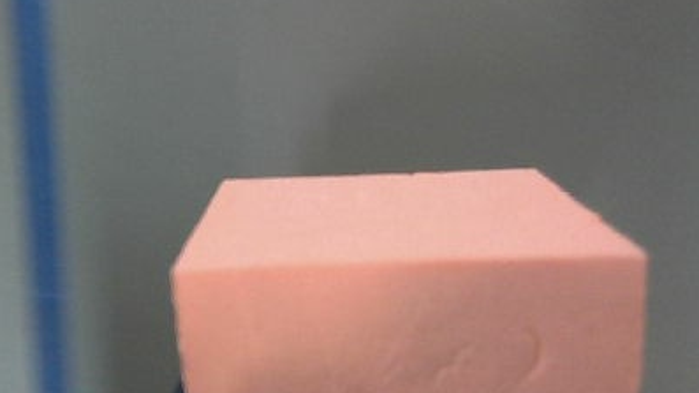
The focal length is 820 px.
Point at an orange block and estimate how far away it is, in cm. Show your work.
Pixel: (412, 348)
Endpoints: (185, 383), (640, 383)
Apparent size = 640 - 185 = 455 px
Actual size ≈ 6.1 cm
Distance from the camera = focal length × actual size / apparent size = 820 × 6.1 / 455 = 11.0 cm
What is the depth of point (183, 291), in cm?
10.8
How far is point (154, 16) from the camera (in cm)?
21.9
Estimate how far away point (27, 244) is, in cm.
22.8
